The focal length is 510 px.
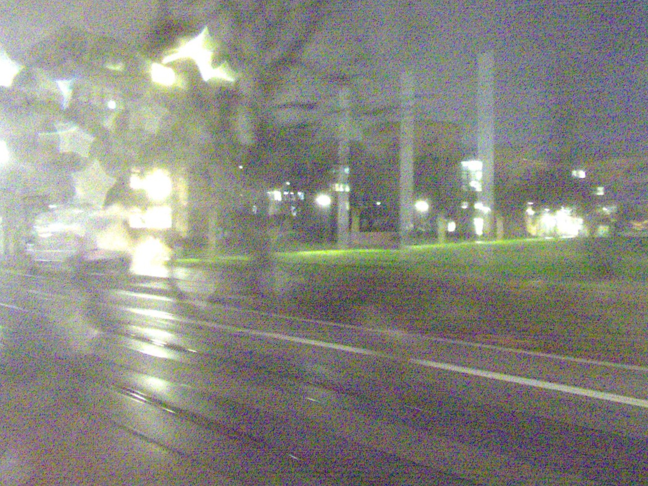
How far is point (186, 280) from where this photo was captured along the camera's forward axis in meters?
17.3

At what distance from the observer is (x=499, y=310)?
28.0 ft

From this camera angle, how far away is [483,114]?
19.2m

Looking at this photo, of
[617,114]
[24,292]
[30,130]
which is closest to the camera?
[24,292]

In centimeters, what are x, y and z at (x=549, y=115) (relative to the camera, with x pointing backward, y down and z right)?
(-2898, -699, 1269)

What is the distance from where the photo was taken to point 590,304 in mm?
7859

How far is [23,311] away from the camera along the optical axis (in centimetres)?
1024

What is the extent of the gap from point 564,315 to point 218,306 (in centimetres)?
734

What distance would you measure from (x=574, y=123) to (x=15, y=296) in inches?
1013

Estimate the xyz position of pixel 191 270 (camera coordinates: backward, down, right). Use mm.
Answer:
(-21302, 1114, -5600)

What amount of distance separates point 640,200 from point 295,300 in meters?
9.94

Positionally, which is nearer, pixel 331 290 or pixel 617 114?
pixel 331 290

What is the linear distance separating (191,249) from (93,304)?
3244cm

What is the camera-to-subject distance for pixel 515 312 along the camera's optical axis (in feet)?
27.3

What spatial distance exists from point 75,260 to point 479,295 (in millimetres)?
14053

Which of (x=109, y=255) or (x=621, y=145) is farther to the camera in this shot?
(x=621, y=145)

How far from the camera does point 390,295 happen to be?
967 centimetres

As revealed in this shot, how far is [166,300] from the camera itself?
1282 centimetres

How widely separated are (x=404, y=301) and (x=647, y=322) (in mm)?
3698

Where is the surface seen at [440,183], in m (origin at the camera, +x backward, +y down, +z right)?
(-41.58, -4.72, 9.45)

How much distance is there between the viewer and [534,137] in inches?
1050

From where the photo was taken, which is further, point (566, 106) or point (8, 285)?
point (566, 106)

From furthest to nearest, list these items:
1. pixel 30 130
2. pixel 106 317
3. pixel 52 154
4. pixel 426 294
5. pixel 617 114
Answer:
pixel 30 130 > pixel 52 154 > pixel 617 114 > pixel 106 317 > pixel 426 294
